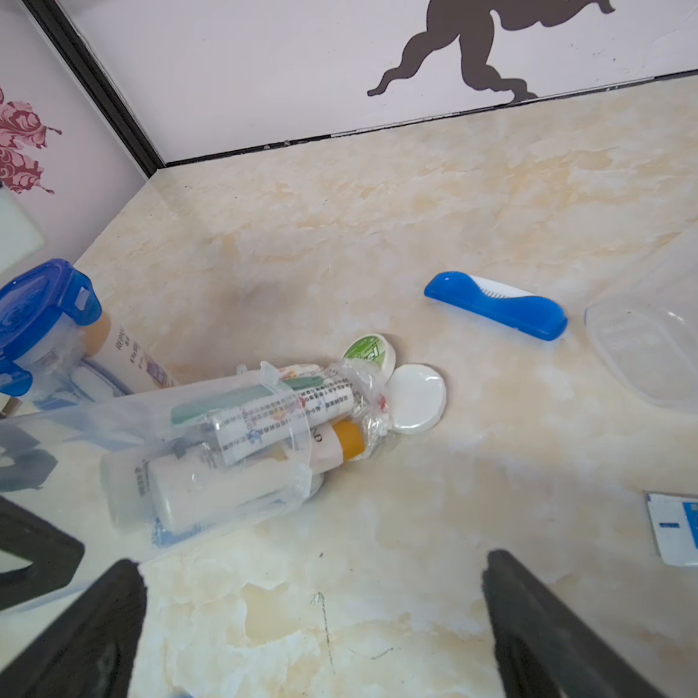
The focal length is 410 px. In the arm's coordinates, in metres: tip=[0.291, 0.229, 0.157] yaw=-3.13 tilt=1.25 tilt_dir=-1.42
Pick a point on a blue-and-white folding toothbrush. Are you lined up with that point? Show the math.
Blue-and-white folding toothbrush: at (494, 300)
Spot straight below the gripper: (432, 673)
Offset right in the image: about 0.085 m
Offset up in the image: about 0.195 m
Image right, in the arm's axes = (cos(yaw), sin(yaw)) = (cos(-3.13), sin(-3.13)) = (-1.000, -0.012)
Image up, in the arm's axes = (-sin(yaw), cos(yaw)) = (0.012, -1.000)
Move = offset right * image right + offset up * image up = 0.085 * (-1.000, -0.012) + 0.195 * (0.012, -1.000) = (-0.083, -0.196) m
Goal = tip + move = (0.291, 0.229) + (-0.083, -0.196) = (0.208, 0.033) m
Distance to move = sqrt((-0.083)^2 + (-0.196)^2) = 0.213 m
Lined up (within 0.02 m)? 0.213 >= 0.02, so no
